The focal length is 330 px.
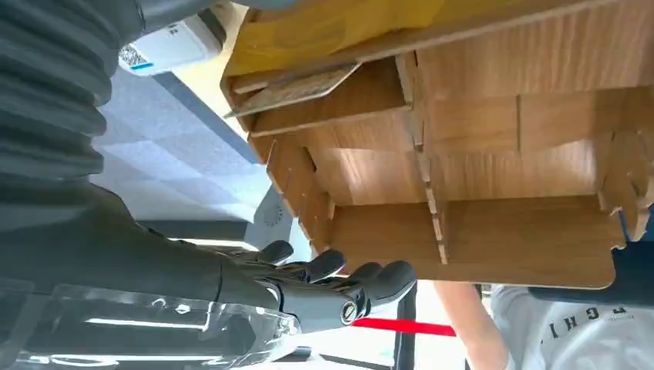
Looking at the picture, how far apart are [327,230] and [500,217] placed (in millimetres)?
136

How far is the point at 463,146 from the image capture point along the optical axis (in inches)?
8.19

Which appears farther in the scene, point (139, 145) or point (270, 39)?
point (139, 145)

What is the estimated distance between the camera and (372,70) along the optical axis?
7.40 inches

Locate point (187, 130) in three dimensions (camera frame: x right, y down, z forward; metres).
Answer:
(-0.823, -0.335, 1.960)

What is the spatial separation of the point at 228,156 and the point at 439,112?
2112 mm

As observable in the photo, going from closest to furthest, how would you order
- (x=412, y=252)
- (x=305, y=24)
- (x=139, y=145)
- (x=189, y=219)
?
(x=305, y=24), (x=412, y=252), (x=139, y=145), (x=189, y=219)

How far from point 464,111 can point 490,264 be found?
0.106 meters

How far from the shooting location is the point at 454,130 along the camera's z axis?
0.202m

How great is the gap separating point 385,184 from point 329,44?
0.130 meters

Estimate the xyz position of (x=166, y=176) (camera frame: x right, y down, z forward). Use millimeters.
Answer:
(-1251, -87, 2580)

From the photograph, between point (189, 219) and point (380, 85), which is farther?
point (189, 219)

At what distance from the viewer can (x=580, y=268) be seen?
20.2 centimetres

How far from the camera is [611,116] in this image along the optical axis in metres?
0.175

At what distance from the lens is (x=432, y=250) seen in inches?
9.68

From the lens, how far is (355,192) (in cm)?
28.2

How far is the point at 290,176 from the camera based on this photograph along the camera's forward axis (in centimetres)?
24.9

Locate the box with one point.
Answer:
[493, 154]
